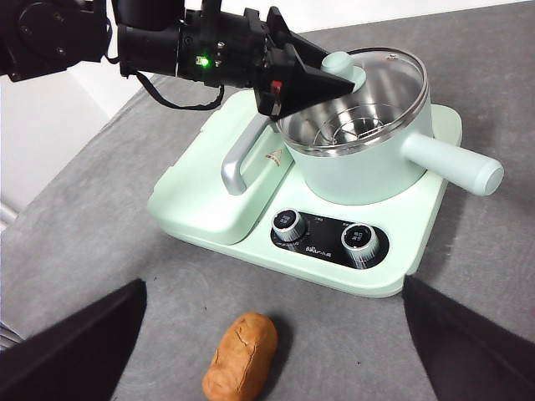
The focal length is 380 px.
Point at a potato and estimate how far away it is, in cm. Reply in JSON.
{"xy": [241, 357], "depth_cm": 35.9}
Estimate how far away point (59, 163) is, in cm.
155.9
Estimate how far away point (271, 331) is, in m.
0.385
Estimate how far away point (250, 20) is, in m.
0.324
